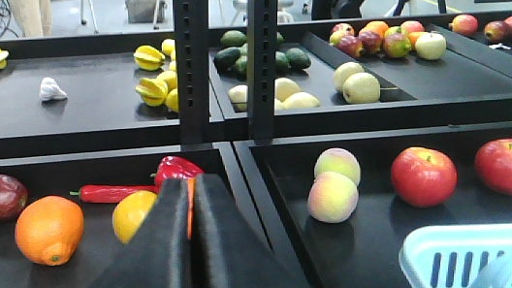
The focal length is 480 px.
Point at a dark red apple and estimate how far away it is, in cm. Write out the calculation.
Pixel: (0, 196)
Edges: (0, 174), (0, 220)
Apparent span = 220 - 174 = 46 px
Real span ~ 7.3 cm
Distance from the camera = focal length * real span / apparent span = 480 * 7.3 / 46 = 76.2 cm
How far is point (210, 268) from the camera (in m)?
0.08
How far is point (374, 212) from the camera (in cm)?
78.3
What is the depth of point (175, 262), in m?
0.08
